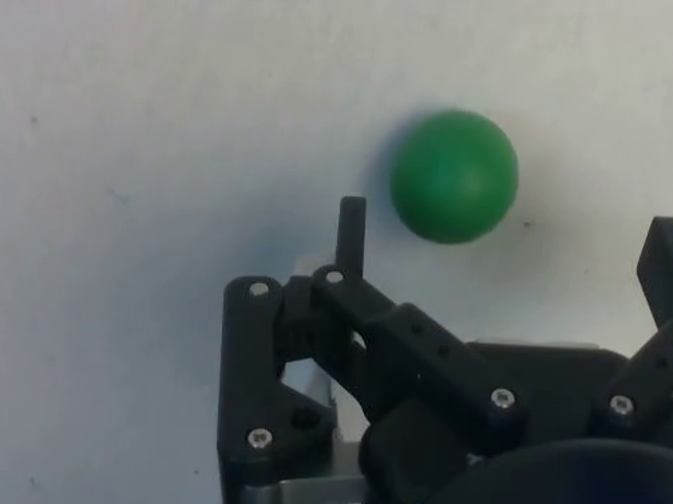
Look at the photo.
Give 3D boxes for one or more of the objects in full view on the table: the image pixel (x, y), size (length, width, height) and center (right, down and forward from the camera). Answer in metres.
green ball: [455, 177], [0.040, 0.034, 0.041], [0.038, -0.029, 0.271] m

